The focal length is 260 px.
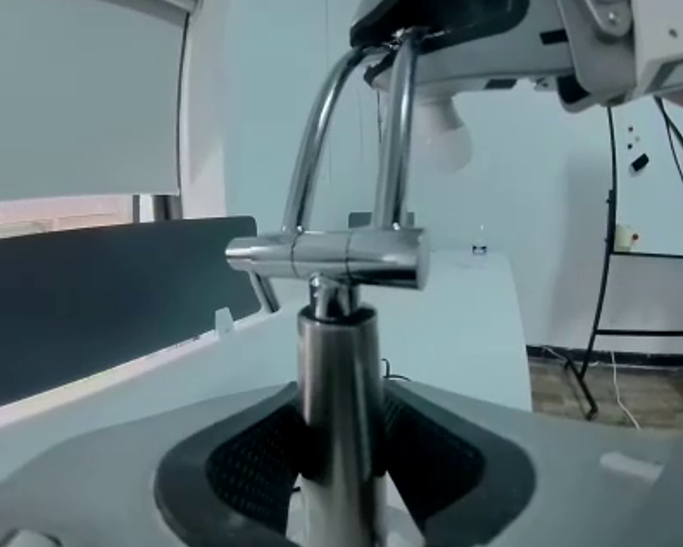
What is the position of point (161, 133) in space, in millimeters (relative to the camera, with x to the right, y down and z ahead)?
(-519, -391, 603)

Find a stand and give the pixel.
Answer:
[628,332]

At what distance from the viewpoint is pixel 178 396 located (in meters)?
0.352

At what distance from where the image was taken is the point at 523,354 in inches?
16.12

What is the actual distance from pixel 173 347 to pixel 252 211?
16.03 inches

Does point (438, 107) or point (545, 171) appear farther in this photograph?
point (545, 171)

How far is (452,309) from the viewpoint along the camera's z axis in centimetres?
64.7

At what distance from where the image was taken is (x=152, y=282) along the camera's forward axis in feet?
1.387

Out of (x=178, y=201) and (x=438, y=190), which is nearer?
(x=178, y=201)

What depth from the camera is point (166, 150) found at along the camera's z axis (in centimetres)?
62.8

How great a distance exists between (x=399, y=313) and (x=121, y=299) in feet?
1.957

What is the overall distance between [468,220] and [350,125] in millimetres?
942

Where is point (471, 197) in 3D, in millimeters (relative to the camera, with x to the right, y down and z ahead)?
(822, -475, 1493)

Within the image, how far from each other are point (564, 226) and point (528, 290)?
0.469 metres

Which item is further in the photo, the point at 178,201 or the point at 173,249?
the point at 178,201

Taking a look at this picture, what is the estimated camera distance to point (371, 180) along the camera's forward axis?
4.480 feet

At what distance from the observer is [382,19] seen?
0.312 ft

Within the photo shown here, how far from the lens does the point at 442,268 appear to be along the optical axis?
111.9cm
